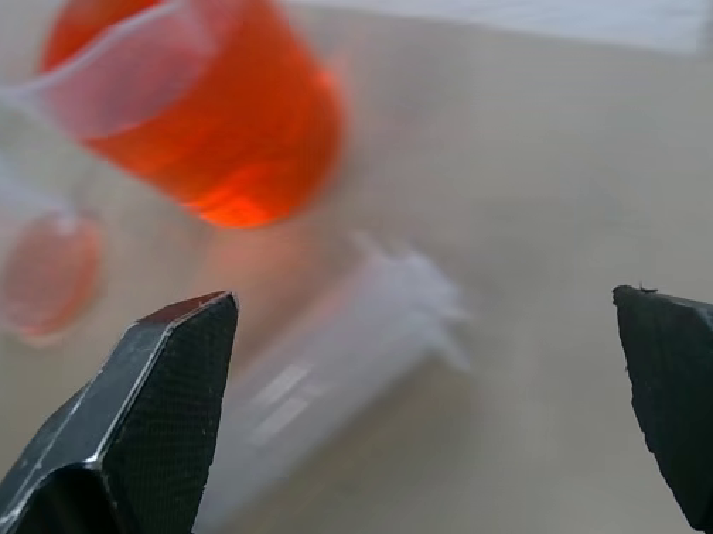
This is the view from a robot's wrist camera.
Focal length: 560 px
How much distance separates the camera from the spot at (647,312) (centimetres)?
8.8 cm.
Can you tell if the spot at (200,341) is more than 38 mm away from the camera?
Yes.
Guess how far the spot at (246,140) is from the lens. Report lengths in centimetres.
18.0 cm.
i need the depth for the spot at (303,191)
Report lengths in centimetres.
20.1 cm.
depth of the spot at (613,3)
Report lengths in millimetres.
189 mm.
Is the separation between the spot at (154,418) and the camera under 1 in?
No.
